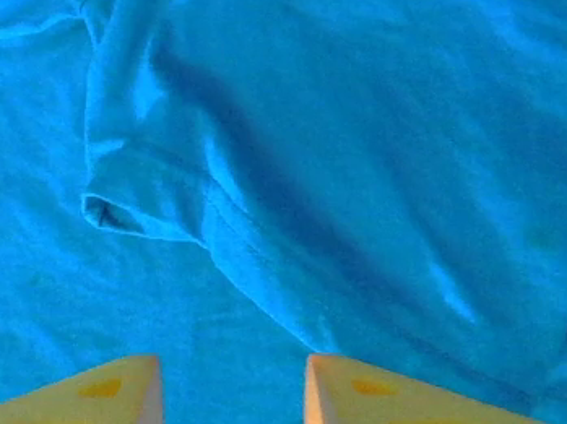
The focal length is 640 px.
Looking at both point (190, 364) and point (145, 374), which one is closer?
point (145, 374)

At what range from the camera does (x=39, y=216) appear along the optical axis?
22.7cm

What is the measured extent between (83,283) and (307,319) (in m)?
0.082

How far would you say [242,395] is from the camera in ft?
0.679

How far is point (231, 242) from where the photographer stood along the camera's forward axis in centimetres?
20.2

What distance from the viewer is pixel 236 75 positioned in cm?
20.6

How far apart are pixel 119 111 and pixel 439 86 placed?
0.106m

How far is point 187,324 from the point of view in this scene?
0.695 feet

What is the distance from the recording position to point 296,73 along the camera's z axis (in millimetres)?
202

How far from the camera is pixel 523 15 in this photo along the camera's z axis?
18.6 cm

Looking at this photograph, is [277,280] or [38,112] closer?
[277,280]

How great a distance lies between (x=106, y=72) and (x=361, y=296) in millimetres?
114

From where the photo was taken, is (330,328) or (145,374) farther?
(330,328)

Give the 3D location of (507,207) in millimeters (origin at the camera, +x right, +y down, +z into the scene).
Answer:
(63, -2, 187)

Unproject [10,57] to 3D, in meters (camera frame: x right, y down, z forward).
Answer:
(-0.105, -0.059, 0.232)

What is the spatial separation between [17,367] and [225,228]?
0.315 ft

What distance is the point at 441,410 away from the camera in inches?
3.00
